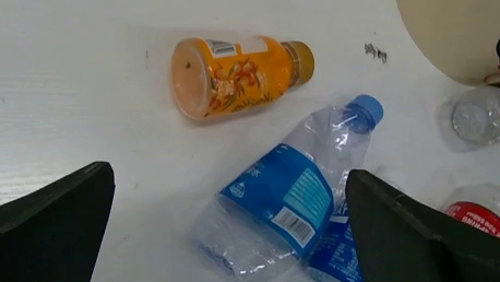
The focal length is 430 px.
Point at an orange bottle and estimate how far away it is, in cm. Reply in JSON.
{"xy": [221, 78], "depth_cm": 30.2}
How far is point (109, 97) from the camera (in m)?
0.337
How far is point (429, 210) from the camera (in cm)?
10.3
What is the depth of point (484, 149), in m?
0.481
